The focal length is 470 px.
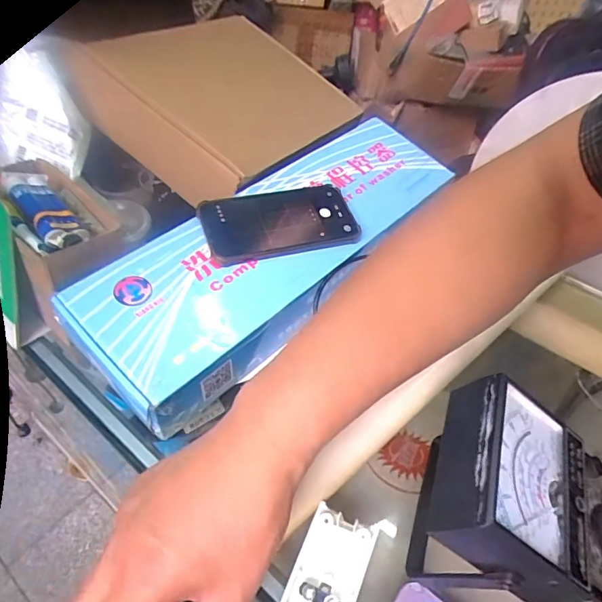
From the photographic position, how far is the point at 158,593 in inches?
8.95

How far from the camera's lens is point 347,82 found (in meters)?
1.238

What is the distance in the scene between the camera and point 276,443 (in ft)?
0.846

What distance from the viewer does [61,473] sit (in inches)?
59.01

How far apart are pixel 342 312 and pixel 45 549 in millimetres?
1436

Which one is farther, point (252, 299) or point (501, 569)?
point (252, 299)

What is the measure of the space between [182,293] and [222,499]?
0.764 ft

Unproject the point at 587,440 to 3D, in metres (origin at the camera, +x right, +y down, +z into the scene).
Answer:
(0.834, 0.408, 1.367)

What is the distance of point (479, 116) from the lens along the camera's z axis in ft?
4.174

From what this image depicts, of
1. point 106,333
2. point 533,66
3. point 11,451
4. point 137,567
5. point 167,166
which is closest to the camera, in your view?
point 137,567

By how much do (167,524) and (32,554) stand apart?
54.88 inches

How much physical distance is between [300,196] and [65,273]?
0.254 meters

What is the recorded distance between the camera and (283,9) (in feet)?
4.092

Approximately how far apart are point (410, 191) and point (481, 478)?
39.9cm

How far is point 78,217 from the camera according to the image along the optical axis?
1.592 feet

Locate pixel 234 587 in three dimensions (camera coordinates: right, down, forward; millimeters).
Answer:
(-34, 149, 244)

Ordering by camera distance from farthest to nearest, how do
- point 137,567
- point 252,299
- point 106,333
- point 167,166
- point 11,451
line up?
point 11,451 → point 167,166 → point 252,299 → point 106,333 → point 137,567

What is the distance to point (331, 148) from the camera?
2.033 feet

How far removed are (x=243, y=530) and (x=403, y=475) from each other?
0.261 meters

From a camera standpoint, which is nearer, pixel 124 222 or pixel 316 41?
pixel 124 222

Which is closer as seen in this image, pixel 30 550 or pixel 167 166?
pixel 167 166

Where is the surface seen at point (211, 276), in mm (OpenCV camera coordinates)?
(-88, -24, 459)

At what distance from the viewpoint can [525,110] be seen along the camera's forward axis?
24.65 inches
